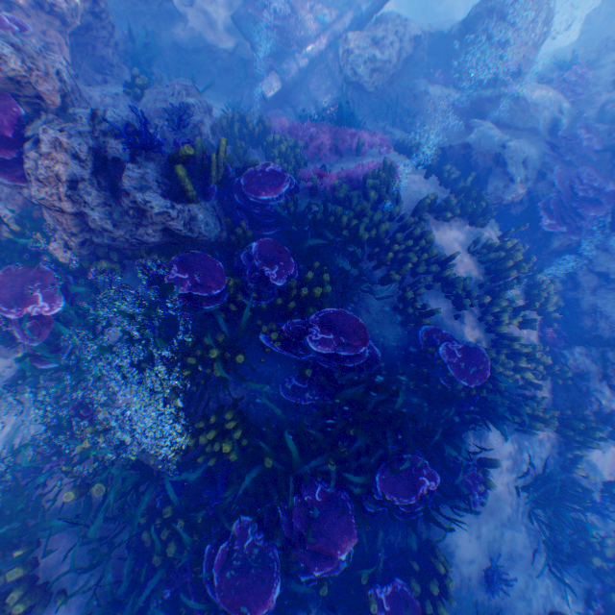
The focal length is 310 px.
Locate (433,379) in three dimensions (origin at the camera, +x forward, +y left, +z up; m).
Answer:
(5.91, -2.43, -1.38)

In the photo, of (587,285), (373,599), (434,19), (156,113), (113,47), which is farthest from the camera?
(434,19)

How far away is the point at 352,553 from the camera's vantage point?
544 cm

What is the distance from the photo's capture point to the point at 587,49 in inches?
431

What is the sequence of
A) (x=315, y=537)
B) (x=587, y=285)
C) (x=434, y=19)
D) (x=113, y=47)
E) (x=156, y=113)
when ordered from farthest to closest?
1. (x=434, y=19)
2. (x=587, y=285)
3. (x=113, y=47)
4. (x=156, y=113)
5. (x=315, y=537)

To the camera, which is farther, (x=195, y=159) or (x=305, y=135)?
(x=305, y=135)

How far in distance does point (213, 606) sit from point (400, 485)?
3342 mm

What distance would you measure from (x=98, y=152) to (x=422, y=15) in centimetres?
2656

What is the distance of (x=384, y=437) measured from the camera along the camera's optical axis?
17.5ft

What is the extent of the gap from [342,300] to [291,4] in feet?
37.4

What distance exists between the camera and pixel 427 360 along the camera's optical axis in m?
5.80

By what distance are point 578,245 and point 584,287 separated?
1213mm

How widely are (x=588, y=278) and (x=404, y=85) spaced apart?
9378 mm

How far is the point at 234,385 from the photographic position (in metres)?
5.29

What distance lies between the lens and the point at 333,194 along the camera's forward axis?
7.26 meters

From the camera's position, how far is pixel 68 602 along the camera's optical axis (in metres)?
4.49

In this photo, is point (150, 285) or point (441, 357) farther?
point (441, 357)

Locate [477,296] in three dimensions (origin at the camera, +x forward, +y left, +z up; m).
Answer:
(7.23, -3.99, 0.26)

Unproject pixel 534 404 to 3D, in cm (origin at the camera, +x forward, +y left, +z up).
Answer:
(678, -501, -213)

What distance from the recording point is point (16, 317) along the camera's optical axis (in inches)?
187

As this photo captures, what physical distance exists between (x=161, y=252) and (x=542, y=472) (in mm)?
9589

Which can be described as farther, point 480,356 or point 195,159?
point 480,356

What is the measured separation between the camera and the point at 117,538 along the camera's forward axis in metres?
4.89
